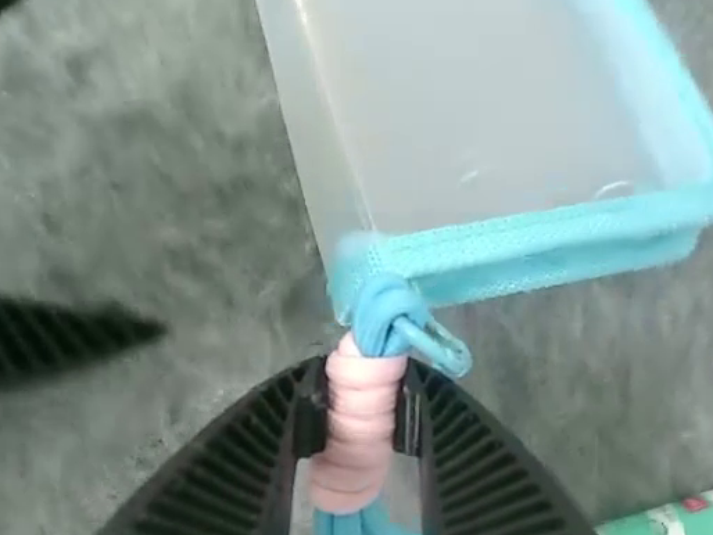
The camera is separated from the spot at pixel column 473, row 108 by 0.225 metres.
From the camera's viewpoint, the closer of the spot at pixel column 368, row 288 and the spot at pixel column 75, row 460 is the spot at pixel column 368, row 288.
Seen from the camera, the spot at pixel column 404, row 76 lies further off than the spot at pixel column 248, row 510 by about 0.136 metres.
The camera is separated from the spot at pixel column 31, row 219 by 0.220 metres.
The spot at pixel column 660, row 496 lies at a distance from the spot at pixel column 248, row 510 of about 0.211 metres.
